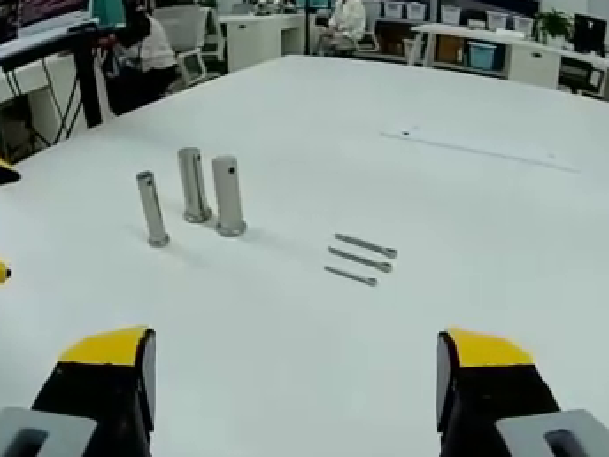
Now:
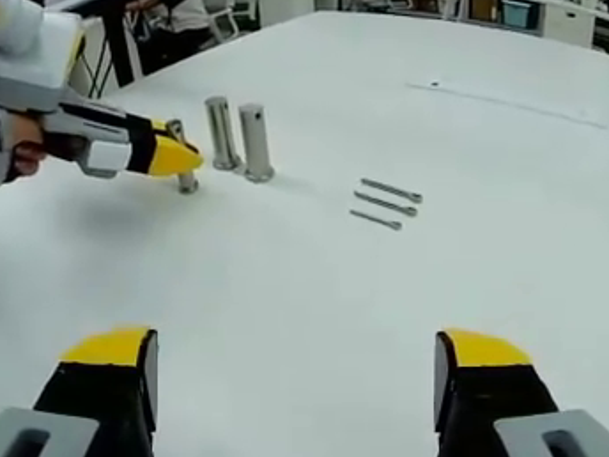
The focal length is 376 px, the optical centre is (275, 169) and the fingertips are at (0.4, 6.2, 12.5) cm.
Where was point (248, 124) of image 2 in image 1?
[221, 177]
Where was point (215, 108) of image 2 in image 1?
[187, 160]
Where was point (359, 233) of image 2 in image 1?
[335, 289]
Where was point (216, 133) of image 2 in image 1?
[188, 185]
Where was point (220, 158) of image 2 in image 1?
[191, 210]
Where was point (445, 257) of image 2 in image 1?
[422, 309]
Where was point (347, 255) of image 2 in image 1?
[324, 312]
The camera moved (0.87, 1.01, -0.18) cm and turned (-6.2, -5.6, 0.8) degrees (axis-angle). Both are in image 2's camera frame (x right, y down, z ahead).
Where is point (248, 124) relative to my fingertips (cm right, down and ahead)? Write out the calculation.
Match in image 1: (221, 177)
Lens distortion: small
With the camera's turn undone = (221, 177) rotated by (6.2, 5.6, -0.8) degrees = (258, 137)
Shift in y = 137 − 124 = 13 px
Pixels from centre = 137 − 169 = -32 px
Depth = (focal length × move down − pixels from centre × move ahead) / shift = (376 × 1.01 − (-32) × (-0.18)) / 13 = (379.76 − 5.76) / 13 = 374 / 13 = 28.8 cm
Right of the camera = (x − centre x) × depth / focal length = (248 − 275) × 28.8 / 376 = -2.1 cm
Down from the camera = (y − centre y) × depth / focal length = (124 − 169) × 28.8 / 376 = -3.4 cm
From the fingertips = (right, down, depth) − fingertips = (-2.1, -3.4, 28.8) − (0.4, 6.2, 12.5) = (-2.5, -9.6, 16.3) cm
Between the fingers? no
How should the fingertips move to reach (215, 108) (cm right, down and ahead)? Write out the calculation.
Match in image 1: (187, 160)
Lens distortion: small
With the camera's turn undone = (187, 160) rotated by (6.2, 5.6, -0.8) degrees = (224, 120)
Shift in y = 120 − 108 = 12 px
Pixels from centre = 120 − 169 = -49 px
Depth = (focal length × move down − pixels from centre × move ahead) / shift = (376 × 1.01 − (-49) × (-0.18)) / 12 = (379.76 − 8.82) / 12 = 370.94 / 12 = 30.9 cm
Right of the camera ≈ -5.1 cm
Down from the camera ≈ -5.1 cm
From the fingertips = (right, down, depth) − fingertips = (-5.1, -5.1, 30.9) − (0.4, 6.2, 12.5) = (-5.5, -11.3, 18.4) cm
Between the fingers? no
